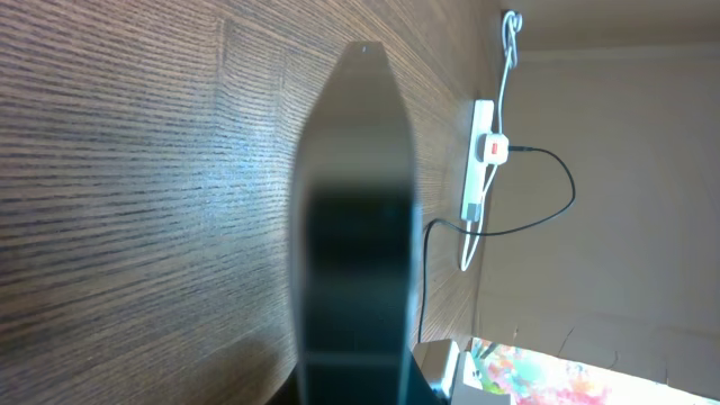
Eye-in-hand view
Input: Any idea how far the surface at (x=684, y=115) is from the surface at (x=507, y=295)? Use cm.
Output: ~55.3 cm
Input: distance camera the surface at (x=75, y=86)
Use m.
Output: 0.096 m.
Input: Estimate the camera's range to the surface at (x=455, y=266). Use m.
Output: It's about 0.625 m away.
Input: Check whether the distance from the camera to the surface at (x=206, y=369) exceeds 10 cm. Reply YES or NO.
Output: YES
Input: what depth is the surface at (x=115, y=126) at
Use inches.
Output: It's about 4.2 in away.
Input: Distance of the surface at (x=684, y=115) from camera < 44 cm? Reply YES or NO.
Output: NO
